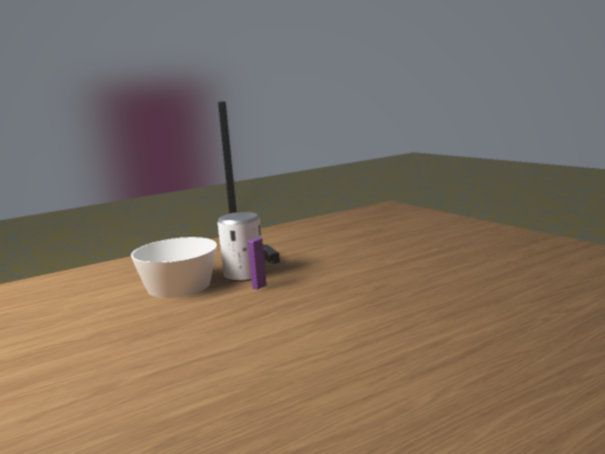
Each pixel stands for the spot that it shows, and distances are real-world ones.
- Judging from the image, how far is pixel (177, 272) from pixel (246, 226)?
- 14.1 centimetres
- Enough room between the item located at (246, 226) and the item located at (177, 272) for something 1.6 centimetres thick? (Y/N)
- N
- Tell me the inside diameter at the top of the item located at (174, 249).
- 14.1 centimetres
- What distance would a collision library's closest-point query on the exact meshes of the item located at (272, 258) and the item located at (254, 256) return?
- 10.8 centimetres
